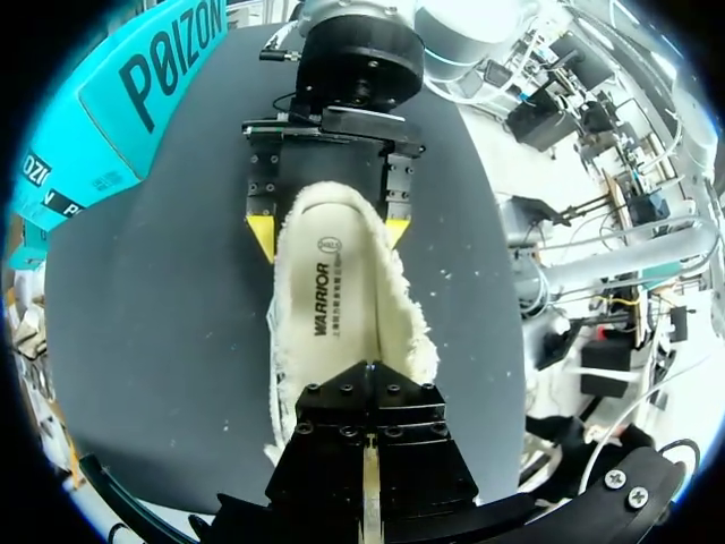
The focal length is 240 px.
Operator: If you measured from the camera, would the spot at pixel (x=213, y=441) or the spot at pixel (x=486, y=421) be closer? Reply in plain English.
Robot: The spot at pixel (x=213, y=441) is in front.
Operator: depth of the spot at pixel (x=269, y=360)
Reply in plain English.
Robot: Around 0.168 metres.
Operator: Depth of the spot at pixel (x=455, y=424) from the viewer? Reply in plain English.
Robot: The depth is 0.203 metres.
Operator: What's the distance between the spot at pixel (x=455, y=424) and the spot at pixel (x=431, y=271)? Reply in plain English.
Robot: 0.159 metres or so.
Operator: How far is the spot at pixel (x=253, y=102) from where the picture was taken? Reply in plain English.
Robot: Maybe 0.196 metres.
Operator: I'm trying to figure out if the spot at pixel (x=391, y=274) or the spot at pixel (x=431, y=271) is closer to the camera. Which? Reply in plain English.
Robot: The spot at pixel (x=391, y=274) is closest.
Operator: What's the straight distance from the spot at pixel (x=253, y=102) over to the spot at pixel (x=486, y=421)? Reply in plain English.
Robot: About 0.455 metres, straight-line.
